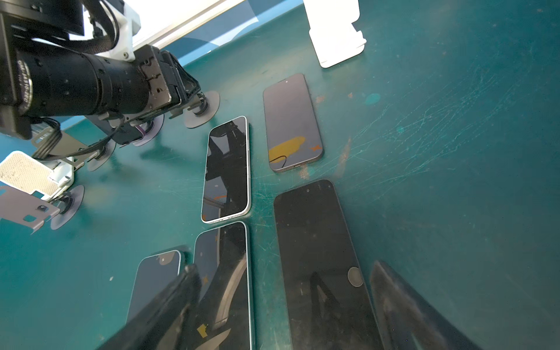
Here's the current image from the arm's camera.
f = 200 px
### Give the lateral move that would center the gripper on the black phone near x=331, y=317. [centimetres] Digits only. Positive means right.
4.1

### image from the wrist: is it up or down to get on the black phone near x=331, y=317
down

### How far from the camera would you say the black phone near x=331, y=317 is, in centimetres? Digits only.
15.8

